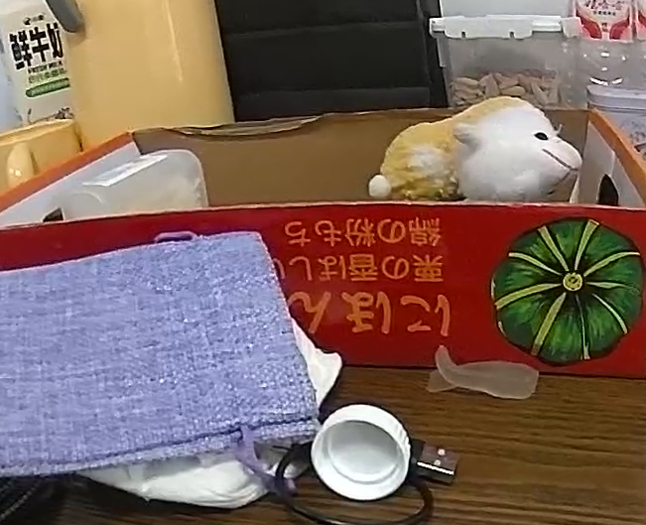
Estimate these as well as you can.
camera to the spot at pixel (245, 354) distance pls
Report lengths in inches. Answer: Around 9.2 inches
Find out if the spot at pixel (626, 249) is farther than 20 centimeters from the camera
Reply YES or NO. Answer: YES
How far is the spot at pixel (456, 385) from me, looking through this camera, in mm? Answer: Around 278 millimeters
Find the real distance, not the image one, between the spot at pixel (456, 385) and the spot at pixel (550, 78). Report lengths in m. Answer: Around 0.412 meters
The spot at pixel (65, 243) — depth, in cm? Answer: Around 30.6 centimeters
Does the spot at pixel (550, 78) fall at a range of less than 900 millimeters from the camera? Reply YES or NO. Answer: YES
